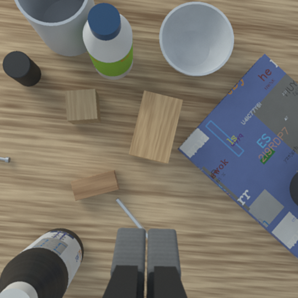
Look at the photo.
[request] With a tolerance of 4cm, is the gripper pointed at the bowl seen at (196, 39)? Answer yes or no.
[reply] no
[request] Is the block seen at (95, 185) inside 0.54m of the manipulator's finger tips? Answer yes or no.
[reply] yes
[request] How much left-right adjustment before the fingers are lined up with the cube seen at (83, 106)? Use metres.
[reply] left 0.078m
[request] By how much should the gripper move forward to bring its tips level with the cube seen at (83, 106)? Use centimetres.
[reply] about 25.3cm
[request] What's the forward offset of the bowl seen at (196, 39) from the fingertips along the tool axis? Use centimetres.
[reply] about 32.6cm
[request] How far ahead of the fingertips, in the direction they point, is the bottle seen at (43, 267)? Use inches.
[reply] about 4.7in
